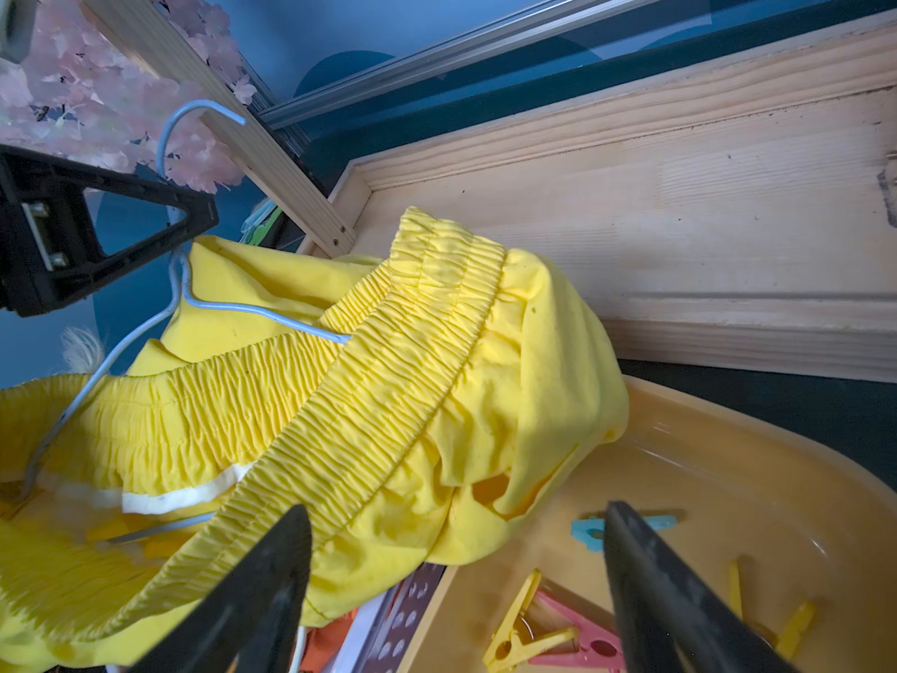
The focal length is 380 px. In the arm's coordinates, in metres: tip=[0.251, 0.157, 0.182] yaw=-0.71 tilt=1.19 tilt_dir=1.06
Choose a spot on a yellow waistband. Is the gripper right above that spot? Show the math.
Yellow waistband: pixel (377, 378)
Where the gripper would land: (586, 593)
Offset right in the image ≈ -0.043 m
Offset up in the image ≈ 0.059 m
Image right, in the arm's axes = (cos(yaw), sin(yaw)) = (cos(-0.71), sin(-0.71)) = (0.758, -0.652)
Image up, in the arm's axes = (-sin(yaw), cos(yaw)) = (0.652, 0.758)
Move = offset right × image right + offset up × image up = -0.043 × (0.758, -0.652) + 0.059 × (0.652, 0.758) = (0.006, 0.073) m
Target = tip + move = (0.251, 0.157) + (0.006, 0.073) = (0.257, 0.230) m
Length of the move = √(0.006² + 0.073²) = 0.073 m
Lined up (within 0.02 m)? 0.073 ≥ 0.02, so no
